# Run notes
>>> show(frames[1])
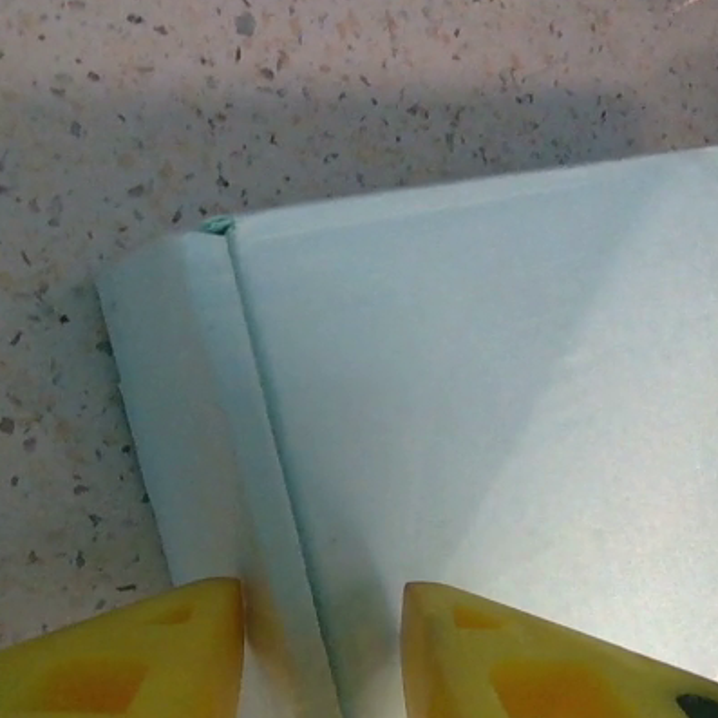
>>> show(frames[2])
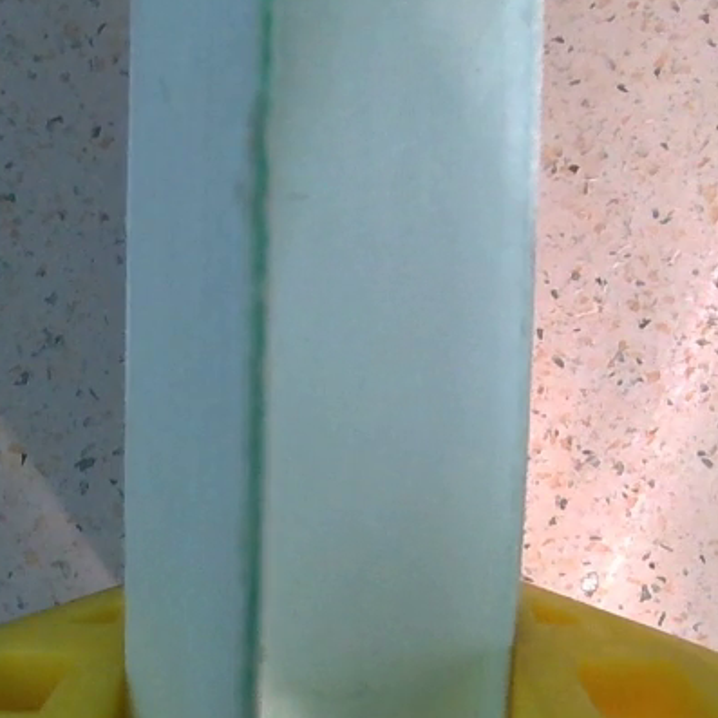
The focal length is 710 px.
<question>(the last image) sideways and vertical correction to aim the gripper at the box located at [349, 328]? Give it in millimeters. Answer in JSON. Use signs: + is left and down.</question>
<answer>{"left_mm": -2, "down_mm": -46}</answer>
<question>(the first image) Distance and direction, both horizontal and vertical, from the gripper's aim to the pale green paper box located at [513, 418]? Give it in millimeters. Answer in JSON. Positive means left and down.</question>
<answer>{"left_mm": -29, "down_mm": -16}</answer>
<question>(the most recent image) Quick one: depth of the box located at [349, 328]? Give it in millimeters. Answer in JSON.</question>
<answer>{"answer_mm": 65}</answer>
